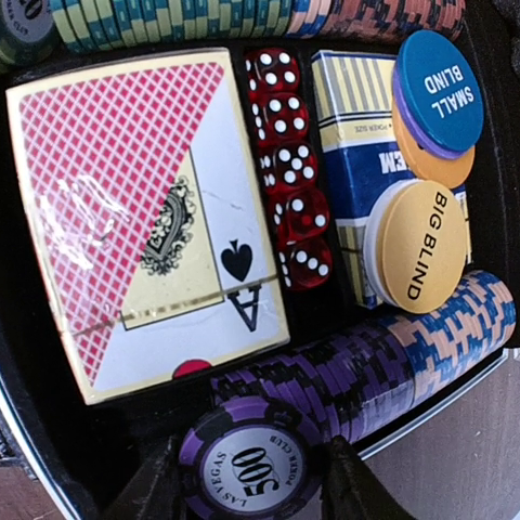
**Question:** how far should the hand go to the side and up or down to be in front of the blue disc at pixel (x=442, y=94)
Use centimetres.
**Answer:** Right by 7.0 centimeters / up by 9.6 centimeters

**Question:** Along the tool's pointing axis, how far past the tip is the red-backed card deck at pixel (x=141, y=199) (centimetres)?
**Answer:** 2.7 centimeters

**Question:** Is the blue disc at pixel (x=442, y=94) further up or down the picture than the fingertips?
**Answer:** Up

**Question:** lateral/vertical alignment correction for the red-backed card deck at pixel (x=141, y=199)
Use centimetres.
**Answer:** Left by 2.9 centimeters / up by 6.4 centimeters

